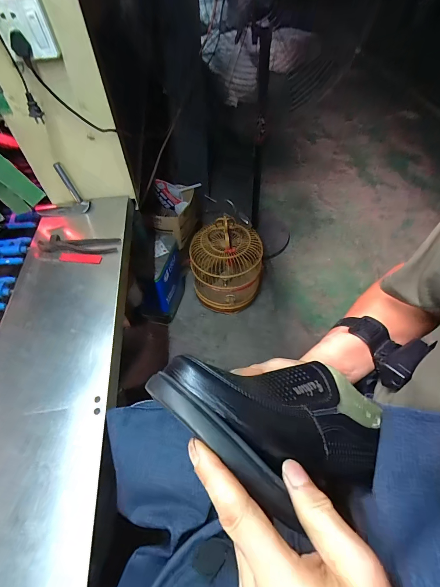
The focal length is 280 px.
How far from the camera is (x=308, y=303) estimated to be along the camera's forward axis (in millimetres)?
1565

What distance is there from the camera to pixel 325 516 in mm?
168

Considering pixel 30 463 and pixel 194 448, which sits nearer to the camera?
pixel 194 448

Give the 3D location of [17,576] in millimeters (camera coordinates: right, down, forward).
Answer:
(-255, 357, 359)

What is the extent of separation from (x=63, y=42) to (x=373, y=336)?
2.487 feet

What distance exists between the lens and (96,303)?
59.4 cm

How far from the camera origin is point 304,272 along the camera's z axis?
1731 millimetres

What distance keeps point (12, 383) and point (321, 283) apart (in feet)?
4.992

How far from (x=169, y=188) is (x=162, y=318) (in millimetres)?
671

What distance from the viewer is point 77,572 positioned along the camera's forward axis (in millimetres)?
368

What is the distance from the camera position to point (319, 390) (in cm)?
25.4

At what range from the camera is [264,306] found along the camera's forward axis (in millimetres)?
1528

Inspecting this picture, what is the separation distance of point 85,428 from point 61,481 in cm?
7.4

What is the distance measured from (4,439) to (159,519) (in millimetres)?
279

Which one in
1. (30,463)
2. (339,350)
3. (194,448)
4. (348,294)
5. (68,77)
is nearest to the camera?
(194,448)

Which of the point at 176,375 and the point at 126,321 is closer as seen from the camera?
the point at 176,375

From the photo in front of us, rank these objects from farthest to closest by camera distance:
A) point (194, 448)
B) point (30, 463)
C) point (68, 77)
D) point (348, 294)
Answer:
point (348, 294), point (68, 77), point (30, 463), point (194, 448)

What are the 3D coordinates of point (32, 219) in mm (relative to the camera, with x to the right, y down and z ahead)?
(-570, -225, 866)

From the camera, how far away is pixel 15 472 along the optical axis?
427 millimetres

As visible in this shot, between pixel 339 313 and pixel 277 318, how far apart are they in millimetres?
364

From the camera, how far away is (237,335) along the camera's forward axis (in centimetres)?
138.5

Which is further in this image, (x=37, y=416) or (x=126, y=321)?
(x=126, y=321)

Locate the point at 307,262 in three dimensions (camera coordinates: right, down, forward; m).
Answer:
(0.550, -0.194, 1.800)
